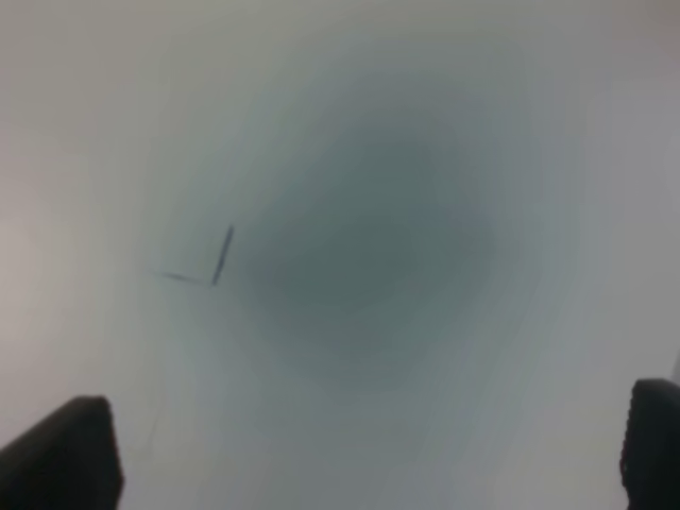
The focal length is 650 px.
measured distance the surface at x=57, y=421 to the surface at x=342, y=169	21 cm
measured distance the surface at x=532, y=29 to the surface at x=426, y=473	23 cm
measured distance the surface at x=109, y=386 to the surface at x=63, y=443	19 cm
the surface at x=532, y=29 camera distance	32 cm
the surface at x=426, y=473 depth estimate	33 cm
